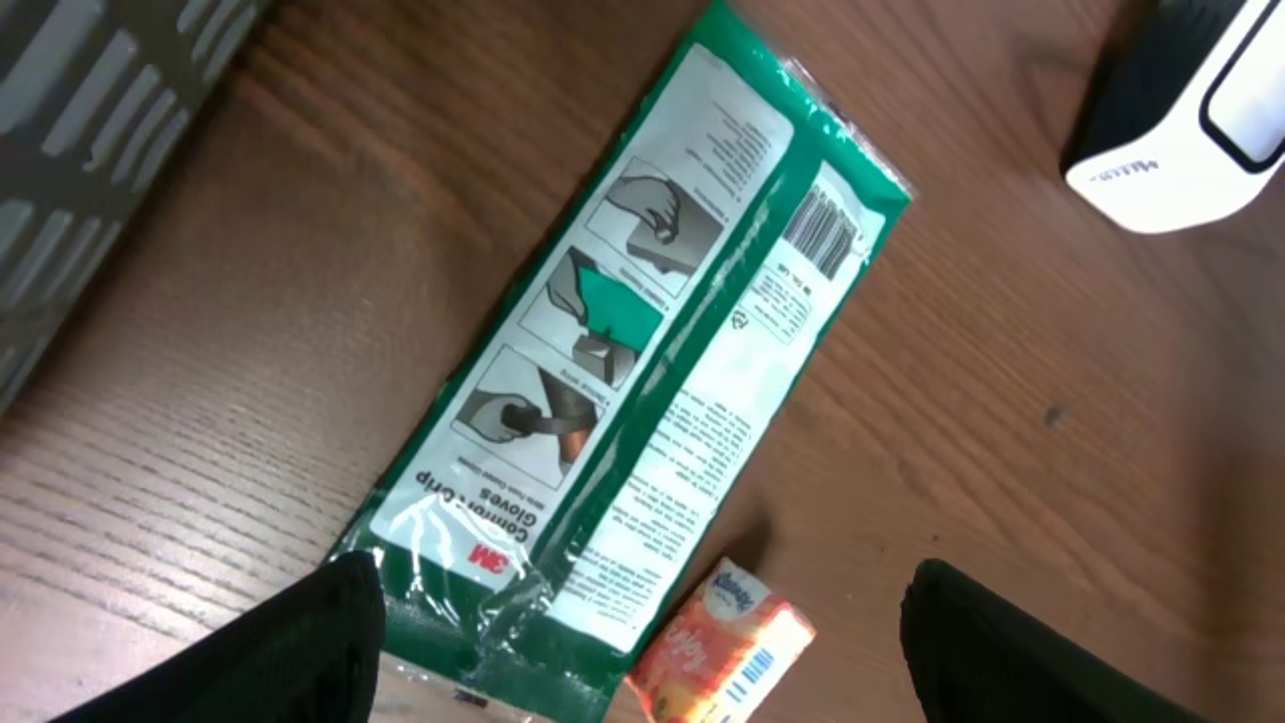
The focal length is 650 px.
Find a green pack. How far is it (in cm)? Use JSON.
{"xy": [533, 519], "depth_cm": 26.5}
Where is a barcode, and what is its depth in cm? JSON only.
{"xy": [824, 231], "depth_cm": 30.8}
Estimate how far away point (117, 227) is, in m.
0.18
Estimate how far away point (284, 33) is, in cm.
23.1
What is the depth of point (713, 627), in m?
0.28
